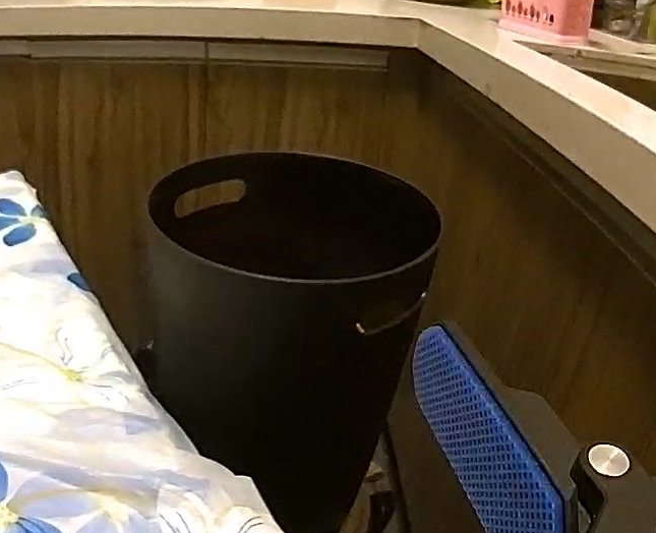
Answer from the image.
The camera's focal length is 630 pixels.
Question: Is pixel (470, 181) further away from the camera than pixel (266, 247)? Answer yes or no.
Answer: yes

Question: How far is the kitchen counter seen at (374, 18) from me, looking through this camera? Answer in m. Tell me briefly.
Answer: Roughly 0.913 m from the viewpoint.

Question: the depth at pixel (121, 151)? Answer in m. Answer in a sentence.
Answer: It's about 0.981 m away.

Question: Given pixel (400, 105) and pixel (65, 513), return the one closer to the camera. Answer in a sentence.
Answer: Pixel (65, 513) is nearer the lens.

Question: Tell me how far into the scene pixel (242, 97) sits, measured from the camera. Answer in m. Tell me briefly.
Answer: Looks like 0.965 m.

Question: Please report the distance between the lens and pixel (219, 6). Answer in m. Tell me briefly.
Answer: Depth: 0.873 m.

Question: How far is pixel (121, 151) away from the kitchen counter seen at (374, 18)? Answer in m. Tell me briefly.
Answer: Estimated: 0.472 m.

